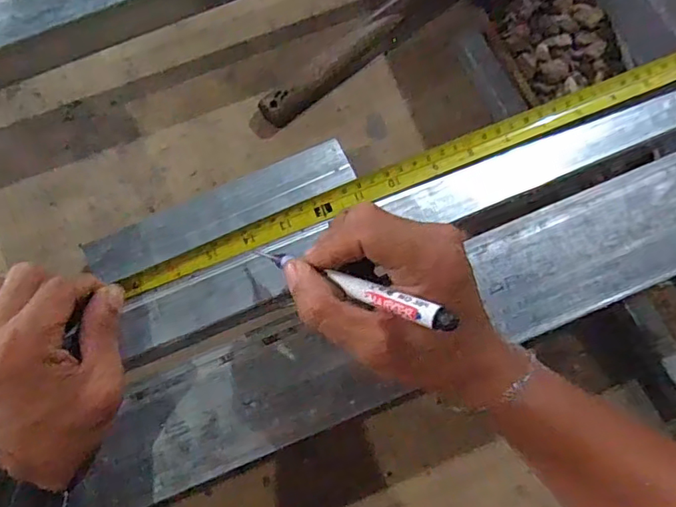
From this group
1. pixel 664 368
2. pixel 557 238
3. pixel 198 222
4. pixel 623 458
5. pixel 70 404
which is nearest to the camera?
pixel 70 404

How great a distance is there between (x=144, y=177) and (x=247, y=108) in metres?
0.14

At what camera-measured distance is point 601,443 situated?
0.31 meters

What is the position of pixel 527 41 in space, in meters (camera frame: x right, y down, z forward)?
(0.213, -0.247, 0.683)

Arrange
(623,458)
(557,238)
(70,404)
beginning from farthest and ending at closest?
(557,238) → (623,458) → (70,404)

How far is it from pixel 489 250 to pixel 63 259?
402 millimetres

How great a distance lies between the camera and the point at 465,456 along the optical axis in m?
0.52

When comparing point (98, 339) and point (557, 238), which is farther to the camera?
point (557, 238)

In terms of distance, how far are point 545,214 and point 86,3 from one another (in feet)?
1.29

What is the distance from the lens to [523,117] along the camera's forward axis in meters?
0.38

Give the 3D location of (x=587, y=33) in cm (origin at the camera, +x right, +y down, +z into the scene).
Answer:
(28.0, -25.4, 69.0)

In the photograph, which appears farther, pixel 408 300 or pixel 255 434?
pixel 255 434

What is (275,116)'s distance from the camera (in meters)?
0.57

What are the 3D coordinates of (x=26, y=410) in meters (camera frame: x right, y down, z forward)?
(-0.159, 0.080, 0.243)

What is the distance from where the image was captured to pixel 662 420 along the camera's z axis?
22.17 inches

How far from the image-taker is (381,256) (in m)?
0.26

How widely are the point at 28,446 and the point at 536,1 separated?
719 mm

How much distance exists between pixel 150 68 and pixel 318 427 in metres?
0.44

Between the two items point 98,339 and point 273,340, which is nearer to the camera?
point 98,339

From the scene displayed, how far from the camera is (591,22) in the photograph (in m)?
0.69

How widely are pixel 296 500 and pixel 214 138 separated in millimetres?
379

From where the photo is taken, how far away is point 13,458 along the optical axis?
24.2 centimetres

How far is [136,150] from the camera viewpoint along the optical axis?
54.5 cm
